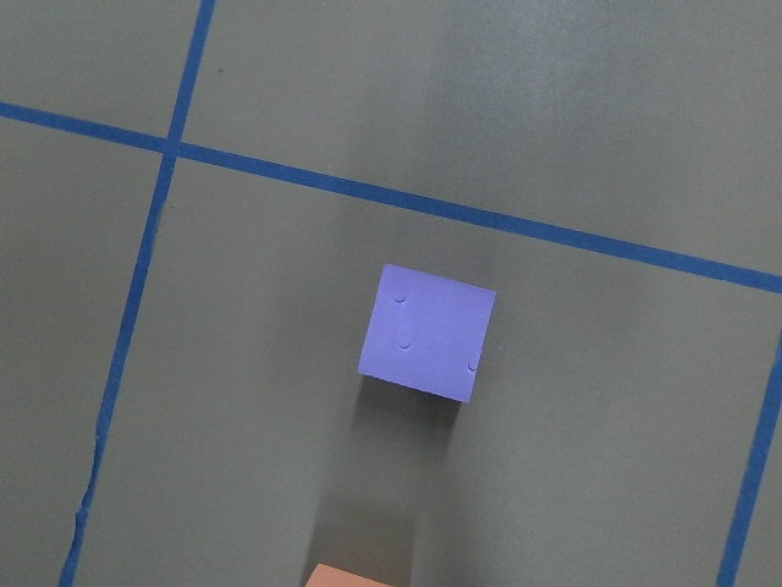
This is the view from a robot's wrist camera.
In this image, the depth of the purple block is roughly 11.8 inches.
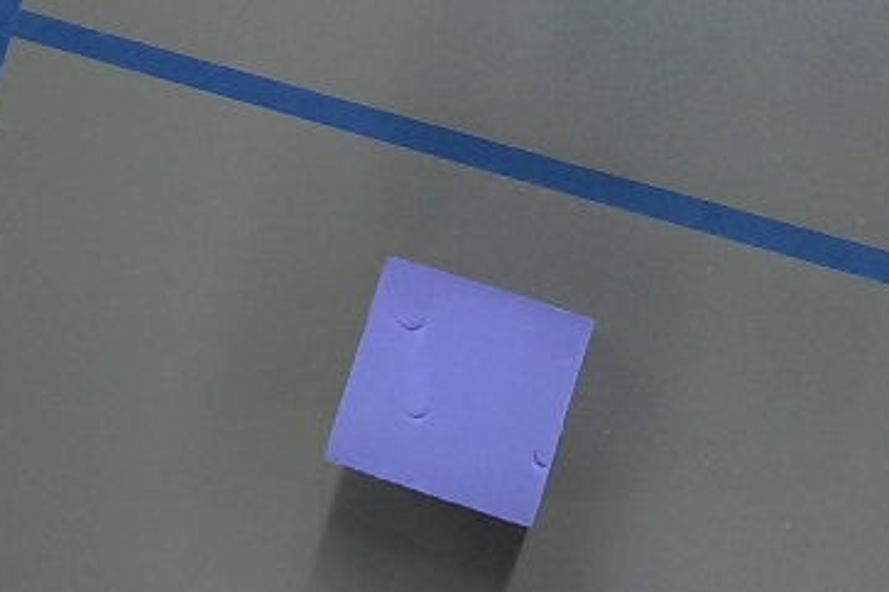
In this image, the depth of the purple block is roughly 12.4 inches.
